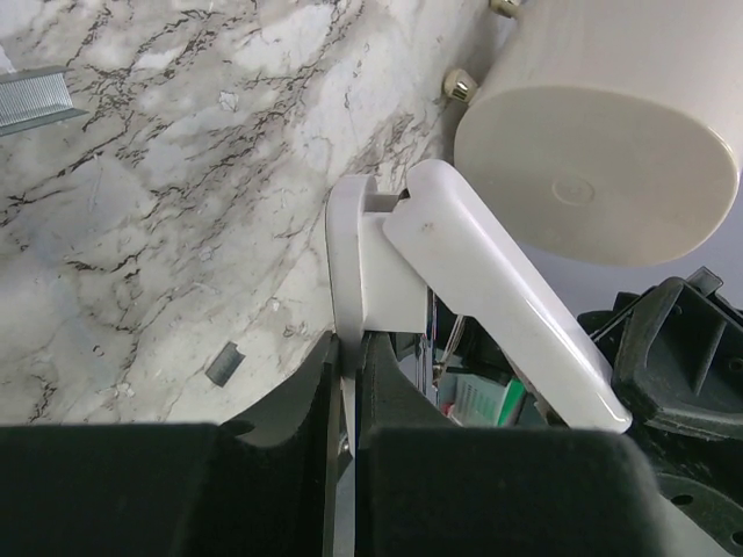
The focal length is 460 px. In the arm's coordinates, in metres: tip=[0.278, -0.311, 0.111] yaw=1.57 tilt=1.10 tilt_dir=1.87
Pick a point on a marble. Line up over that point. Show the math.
Marble: at (164, 226)
Going straight down, the gripper lands at: (151, 268)
Offset right in the image ~ 0.011 m
Offset up in the image ~ 0.014 m
Image right, in the arm's axes = (cos(yaw), sin(yaw)) = (cos(1.57), sin(1.57)) = (0.001, 1.000)
Image up, in the arm's axes = (-sin(yaw), cos(yaw)) = (-1.000, 0.001)
Move = offset right * image right + offset up * image up = 0.011 * (0.001, 1.000) + 0.014 * (-1.000, 0.001) = (-0.014, 0.011) m
New position = tip + move = (0.278, -0.311) + (-0.014, 0.011) = (0.264, -0.300) m
Length of the move = sqrt((-0.014)**2 + 0.011**2) = 0.018 m
Lined up already (within 0.02 m)? 0.018 < 0.02, so yes
